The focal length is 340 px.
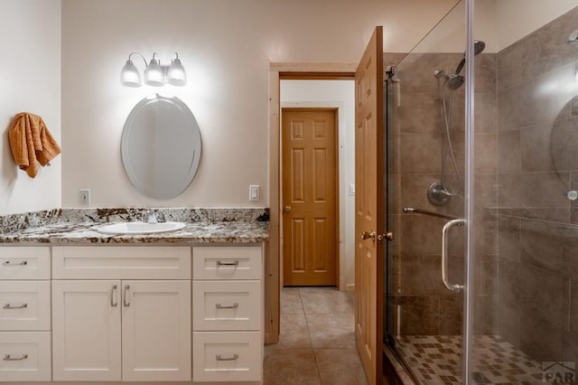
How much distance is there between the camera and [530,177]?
5.49 ft

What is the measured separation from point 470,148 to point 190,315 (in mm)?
1594

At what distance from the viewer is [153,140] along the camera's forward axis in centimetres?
244

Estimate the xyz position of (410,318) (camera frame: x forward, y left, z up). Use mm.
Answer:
(2092, -757, -786)

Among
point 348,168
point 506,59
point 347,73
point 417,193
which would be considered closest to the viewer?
point 506,59

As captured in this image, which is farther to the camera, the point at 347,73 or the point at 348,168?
the point at 348,168

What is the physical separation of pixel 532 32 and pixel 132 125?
2.47m

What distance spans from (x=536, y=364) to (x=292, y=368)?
51.6 inches

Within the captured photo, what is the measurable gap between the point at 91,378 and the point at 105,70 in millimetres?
1980

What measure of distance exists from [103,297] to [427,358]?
1803 mm

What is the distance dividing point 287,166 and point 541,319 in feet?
8.50

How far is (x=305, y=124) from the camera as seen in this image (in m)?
3.72

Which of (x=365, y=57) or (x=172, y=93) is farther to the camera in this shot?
(x=172, y=93)

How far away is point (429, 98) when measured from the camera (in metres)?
1.96

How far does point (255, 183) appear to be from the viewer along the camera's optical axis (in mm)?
2445

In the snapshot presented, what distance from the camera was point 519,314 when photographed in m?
1.75

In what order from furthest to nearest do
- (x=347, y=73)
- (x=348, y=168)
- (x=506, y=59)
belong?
(x=348, y=168)
(x=347, y=73)
(x=506, y=59)

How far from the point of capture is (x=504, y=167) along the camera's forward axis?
1704 mm

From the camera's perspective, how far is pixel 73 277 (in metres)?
1.77

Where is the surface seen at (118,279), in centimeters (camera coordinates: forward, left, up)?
(178, 90, -46)

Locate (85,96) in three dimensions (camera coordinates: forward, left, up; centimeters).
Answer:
(240, 146, 69)

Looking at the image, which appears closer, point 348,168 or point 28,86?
point 28,86

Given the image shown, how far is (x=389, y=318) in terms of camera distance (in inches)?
86.7
